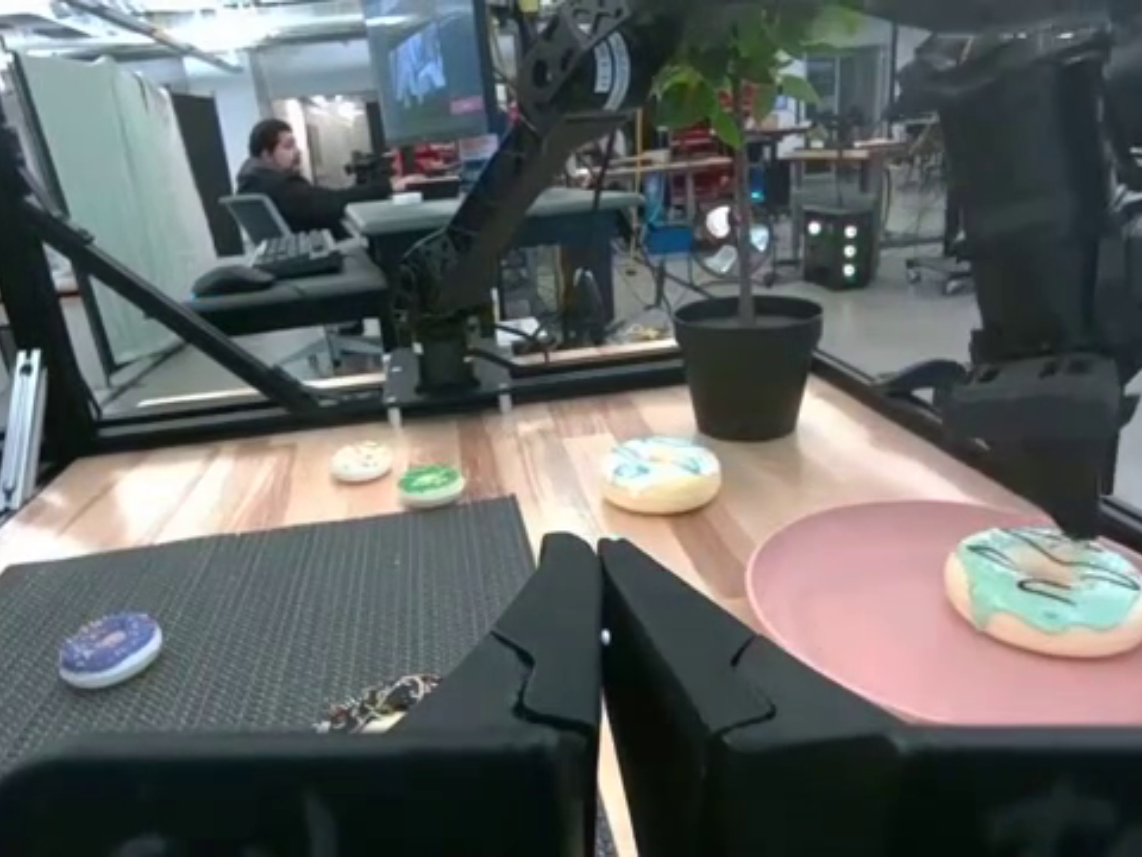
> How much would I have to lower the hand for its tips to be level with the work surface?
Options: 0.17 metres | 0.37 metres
0.17 metres
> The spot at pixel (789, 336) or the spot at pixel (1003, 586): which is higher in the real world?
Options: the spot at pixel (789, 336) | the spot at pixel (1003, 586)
the spot at pixel (789, 336)
